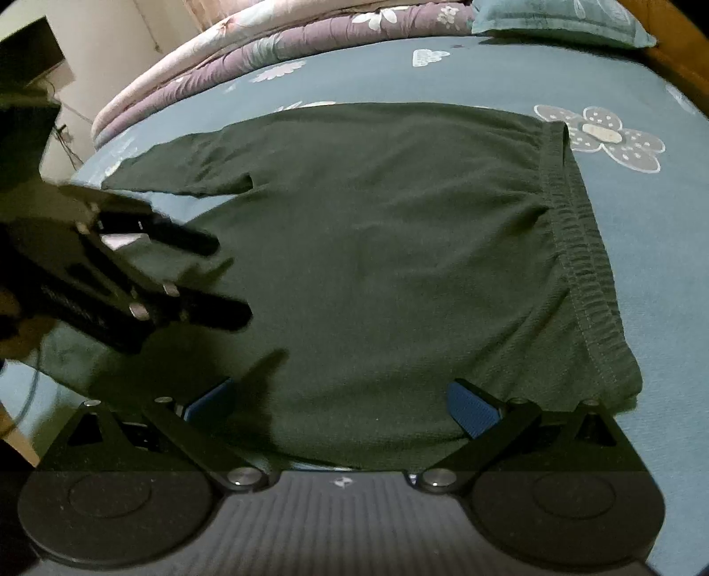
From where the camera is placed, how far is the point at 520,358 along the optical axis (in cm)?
13.9

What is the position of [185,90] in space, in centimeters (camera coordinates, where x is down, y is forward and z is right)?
(-73.6, 85.6, -55.5)

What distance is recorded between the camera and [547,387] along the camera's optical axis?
0.126m

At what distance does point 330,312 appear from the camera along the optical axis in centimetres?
18.8

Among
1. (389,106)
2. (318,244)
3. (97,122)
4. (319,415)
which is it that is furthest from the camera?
(97,122)

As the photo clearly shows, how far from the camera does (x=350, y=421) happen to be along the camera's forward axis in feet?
0.492

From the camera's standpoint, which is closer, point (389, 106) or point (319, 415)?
point (319, 415)

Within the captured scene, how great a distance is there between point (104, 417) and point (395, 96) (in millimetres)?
441

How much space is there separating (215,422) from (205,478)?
0.204 feet

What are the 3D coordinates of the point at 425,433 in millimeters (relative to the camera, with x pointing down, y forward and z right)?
(57, 136, 35)

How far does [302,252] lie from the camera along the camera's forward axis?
222 millimetres

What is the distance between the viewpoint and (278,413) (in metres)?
0.162

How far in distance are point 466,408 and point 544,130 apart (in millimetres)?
274

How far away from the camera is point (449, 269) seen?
0.178 meters

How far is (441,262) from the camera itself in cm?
18.2

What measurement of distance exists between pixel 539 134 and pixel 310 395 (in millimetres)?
287

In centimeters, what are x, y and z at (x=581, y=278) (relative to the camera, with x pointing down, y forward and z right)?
(-1.4, 14.7, 12.8)

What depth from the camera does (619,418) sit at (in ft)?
0.361

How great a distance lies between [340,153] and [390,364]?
22.0 cm

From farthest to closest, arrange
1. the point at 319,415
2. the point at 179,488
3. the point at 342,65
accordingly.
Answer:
the point at 342,65
the point at 319,415
the point at 179,488

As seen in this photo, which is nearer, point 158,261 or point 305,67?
point 158,261

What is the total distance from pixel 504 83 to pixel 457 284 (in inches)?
14.43

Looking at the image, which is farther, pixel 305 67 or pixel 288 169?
pixel 305 67
